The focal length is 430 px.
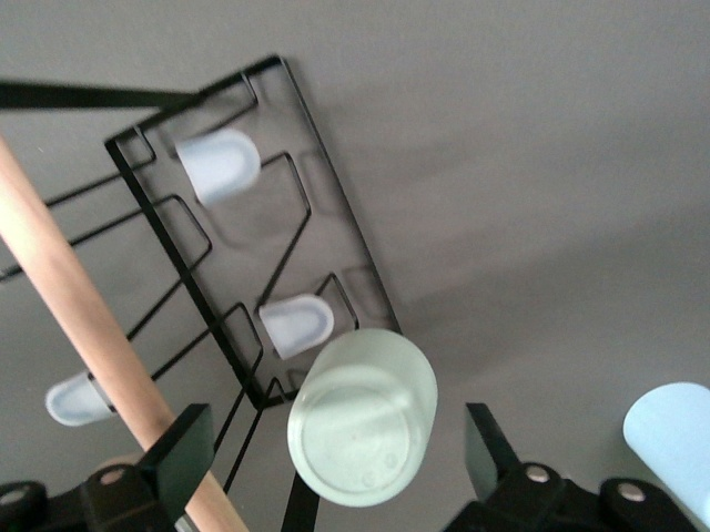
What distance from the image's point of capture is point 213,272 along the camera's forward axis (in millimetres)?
318

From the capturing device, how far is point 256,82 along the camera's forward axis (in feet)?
0.898

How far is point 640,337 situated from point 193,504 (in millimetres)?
326

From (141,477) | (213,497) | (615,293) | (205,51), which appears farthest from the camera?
(615,293)

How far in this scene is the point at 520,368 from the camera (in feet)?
1.108

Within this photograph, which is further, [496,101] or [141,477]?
[496,101]

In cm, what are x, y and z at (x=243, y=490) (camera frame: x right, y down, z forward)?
(-10.5, 20.4, 39.0)

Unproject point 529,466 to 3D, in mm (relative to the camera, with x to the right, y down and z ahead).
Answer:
(44, 51, 109)

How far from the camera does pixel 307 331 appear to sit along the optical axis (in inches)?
6.37

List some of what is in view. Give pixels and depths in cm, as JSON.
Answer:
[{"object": "pale green cup", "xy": [362, 419], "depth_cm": 17.1}, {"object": "wooden rod handle", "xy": [93, 338], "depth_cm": 13.3}, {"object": "light blue cup", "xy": [672, 444], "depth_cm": 30.6}]

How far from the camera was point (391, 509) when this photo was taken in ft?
1.291

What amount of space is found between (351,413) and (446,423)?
0.704 ft

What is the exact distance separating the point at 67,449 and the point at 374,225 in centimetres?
34.0

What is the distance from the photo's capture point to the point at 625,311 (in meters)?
0.318

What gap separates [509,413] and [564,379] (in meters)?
0.052

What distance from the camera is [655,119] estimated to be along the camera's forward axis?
0.272 metres

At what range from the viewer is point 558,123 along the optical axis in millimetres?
276

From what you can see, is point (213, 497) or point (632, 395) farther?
point (632, 395)
